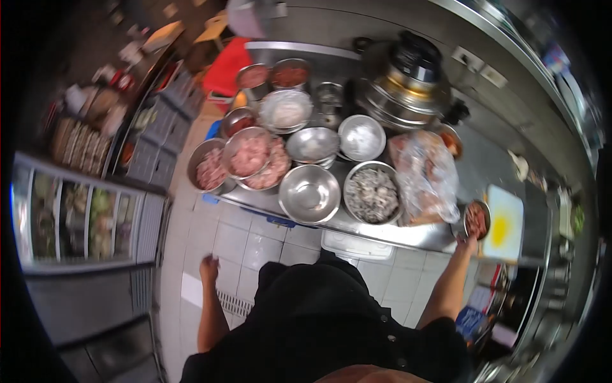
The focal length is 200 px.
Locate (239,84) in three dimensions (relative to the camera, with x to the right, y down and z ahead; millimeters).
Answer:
(-328, -486, 727)

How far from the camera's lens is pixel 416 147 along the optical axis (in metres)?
0.507

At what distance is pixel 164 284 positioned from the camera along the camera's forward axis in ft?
4.717

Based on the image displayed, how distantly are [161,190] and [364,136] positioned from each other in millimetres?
1866

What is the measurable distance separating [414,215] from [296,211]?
35.1cm

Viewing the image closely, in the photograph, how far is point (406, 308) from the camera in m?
1.503

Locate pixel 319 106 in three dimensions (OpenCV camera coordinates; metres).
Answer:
(0.023, -0.375, 0.782)

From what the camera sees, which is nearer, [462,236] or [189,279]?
[462,236]

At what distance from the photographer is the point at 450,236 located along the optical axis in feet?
2.164

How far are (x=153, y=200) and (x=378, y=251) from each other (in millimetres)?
1921

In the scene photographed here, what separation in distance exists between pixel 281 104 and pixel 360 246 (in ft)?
2.909

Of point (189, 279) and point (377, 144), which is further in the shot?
point (189, 279)

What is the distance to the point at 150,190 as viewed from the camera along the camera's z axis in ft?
4.474

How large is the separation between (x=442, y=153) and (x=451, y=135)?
27.8 centimetres

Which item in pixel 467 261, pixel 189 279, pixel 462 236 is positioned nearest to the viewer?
pixel 467 261

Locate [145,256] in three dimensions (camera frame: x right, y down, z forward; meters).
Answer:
(-1.609, 0.604, 1.281)

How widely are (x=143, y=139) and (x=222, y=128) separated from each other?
123.0 centimetres

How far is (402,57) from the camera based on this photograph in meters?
0.371

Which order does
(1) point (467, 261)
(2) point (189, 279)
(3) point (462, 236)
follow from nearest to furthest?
(1) point (467, 261)
(3) point (462, 236)
(2) point (189, 279)

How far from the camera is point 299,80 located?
0.740 m

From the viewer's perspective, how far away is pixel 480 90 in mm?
520

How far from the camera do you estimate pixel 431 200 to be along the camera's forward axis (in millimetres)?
487
